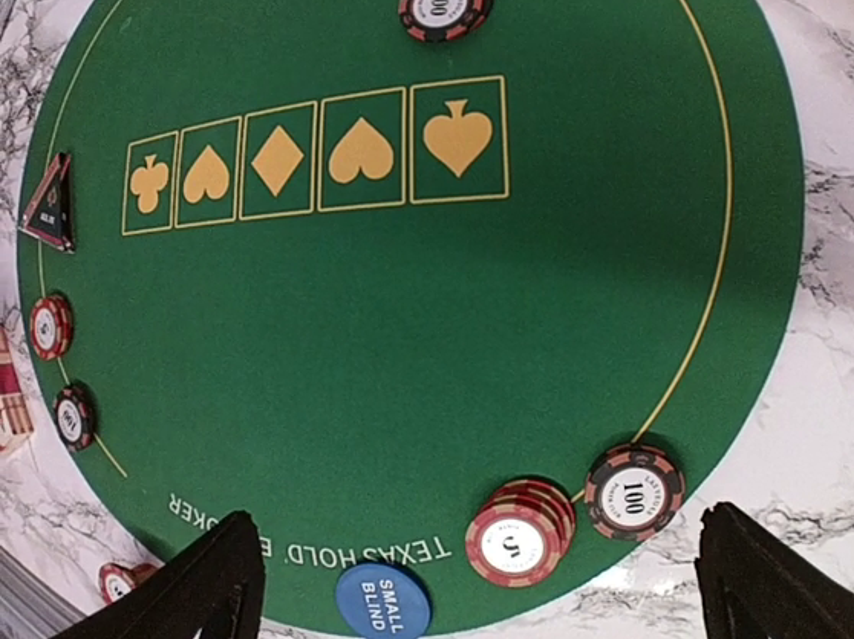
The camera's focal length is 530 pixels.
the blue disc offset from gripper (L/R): left 2 in
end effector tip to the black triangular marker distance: 14 in
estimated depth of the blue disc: 9 in
